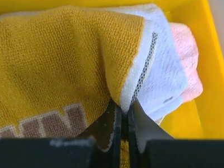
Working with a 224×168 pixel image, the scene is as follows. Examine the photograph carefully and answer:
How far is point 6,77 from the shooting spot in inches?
5.63

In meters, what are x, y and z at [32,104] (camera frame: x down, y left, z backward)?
(0.013, 0.053, -0.152)

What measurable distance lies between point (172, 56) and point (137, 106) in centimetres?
16.1

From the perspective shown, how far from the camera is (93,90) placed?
0.145 m

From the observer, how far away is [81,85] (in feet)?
0.479

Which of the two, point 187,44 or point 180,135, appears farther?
point 180,135

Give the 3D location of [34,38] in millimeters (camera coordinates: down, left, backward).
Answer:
(-28, 47, -135)

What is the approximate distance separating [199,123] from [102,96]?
0.242 metres

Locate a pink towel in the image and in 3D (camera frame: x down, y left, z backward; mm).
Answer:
(188,48), at (-48, -106, -297)

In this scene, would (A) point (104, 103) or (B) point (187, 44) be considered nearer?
(A) point (104, 103)

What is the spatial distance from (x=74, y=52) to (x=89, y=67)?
0.043 feet

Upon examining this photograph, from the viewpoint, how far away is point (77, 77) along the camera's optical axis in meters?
0.144

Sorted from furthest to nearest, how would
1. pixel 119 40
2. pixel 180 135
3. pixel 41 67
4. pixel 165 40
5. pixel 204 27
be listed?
pixel 180 135 → pixel 204 27 → pixel 165 40 → pixel 41 67 → pixel 119 40

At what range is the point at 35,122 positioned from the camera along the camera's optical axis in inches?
6.05

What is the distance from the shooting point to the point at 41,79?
0.146m

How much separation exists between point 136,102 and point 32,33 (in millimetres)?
75

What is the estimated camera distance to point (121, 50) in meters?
0.118

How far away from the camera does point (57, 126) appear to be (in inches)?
6.07
